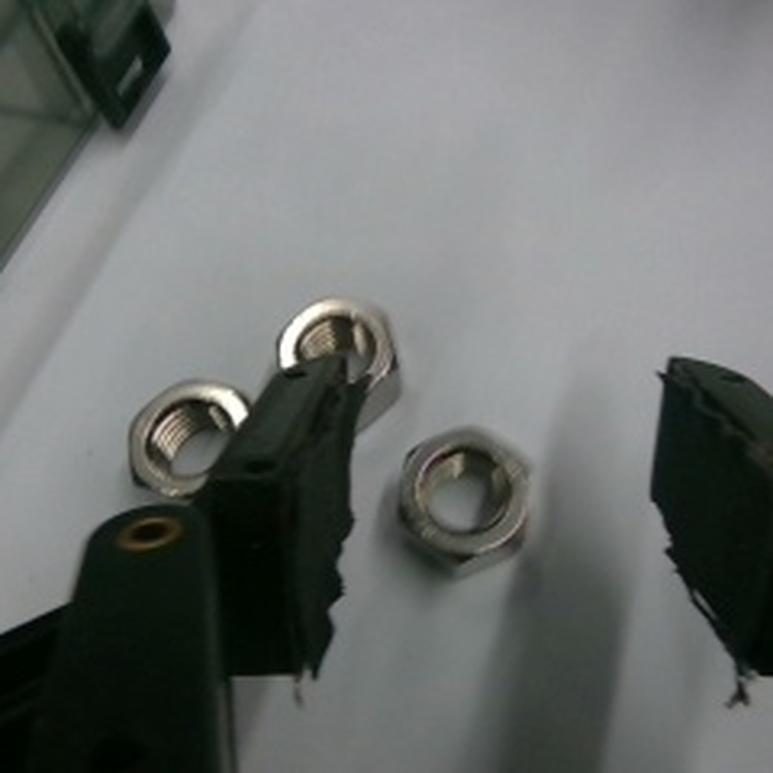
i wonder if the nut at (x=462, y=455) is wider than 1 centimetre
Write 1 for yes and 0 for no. 1
